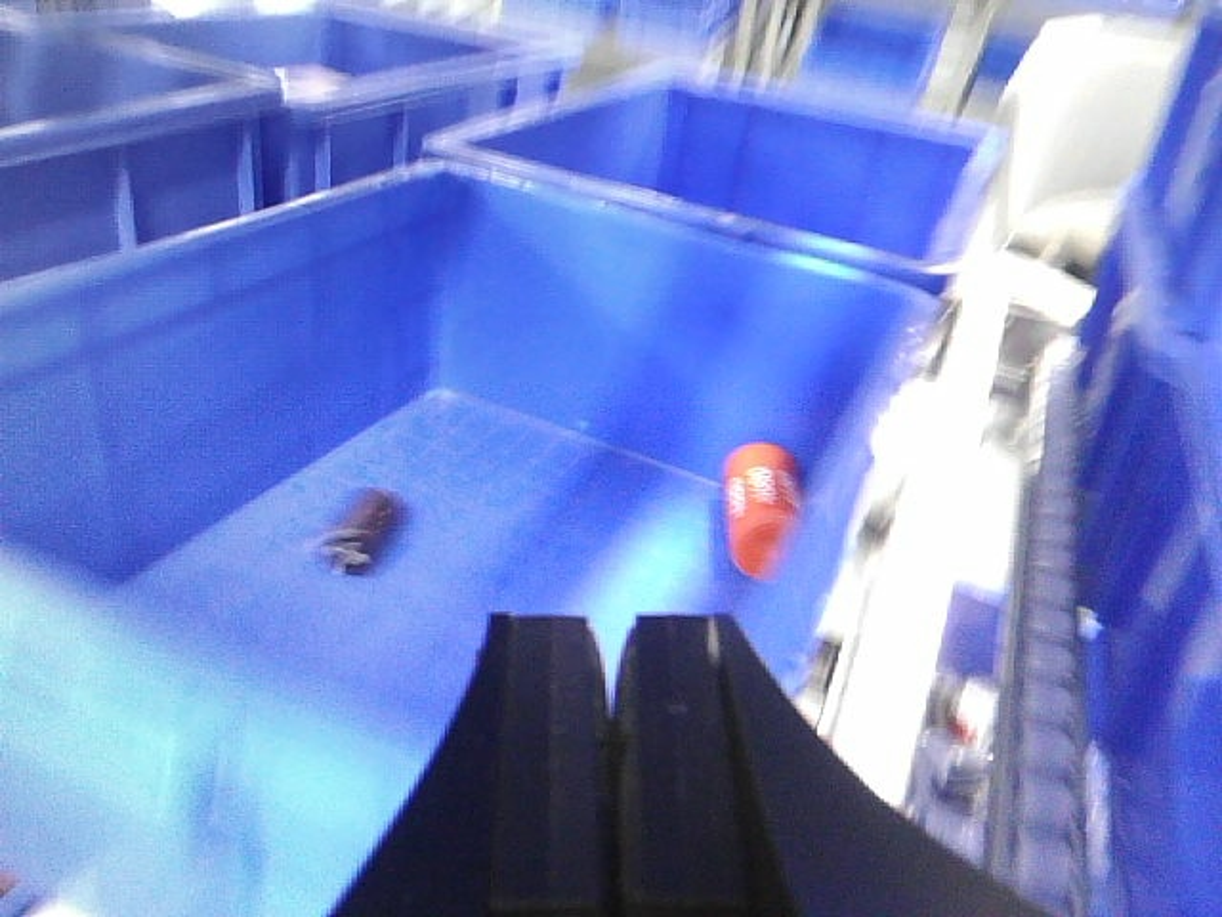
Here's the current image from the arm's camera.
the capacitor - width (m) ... 0.025
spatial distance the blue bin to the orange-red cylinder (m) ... 0.180
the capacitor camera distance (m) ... 0.497
